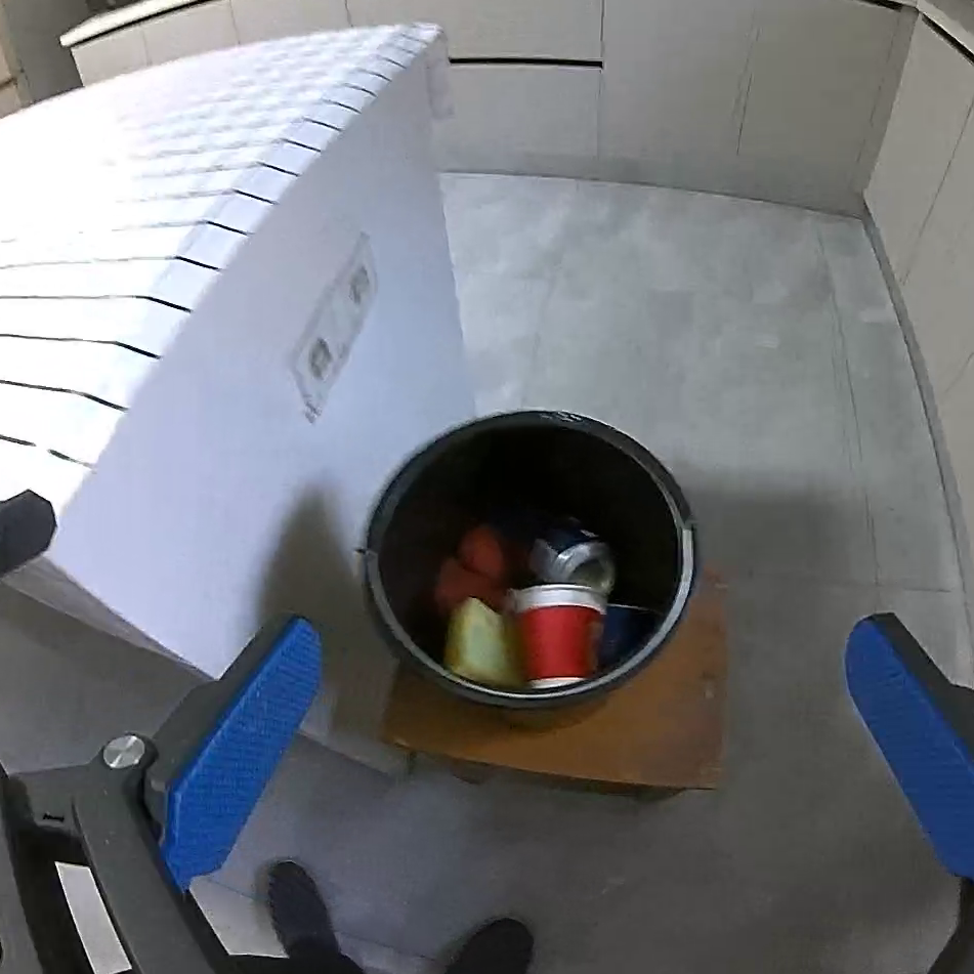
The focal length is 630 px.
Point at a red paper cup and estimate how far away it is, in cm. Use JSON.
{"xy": [560, 619], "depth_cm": 47.1}
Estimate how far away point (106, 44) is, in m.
1.47
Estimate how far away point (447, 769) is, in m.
0.92
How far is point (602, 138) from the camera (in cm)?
179.5
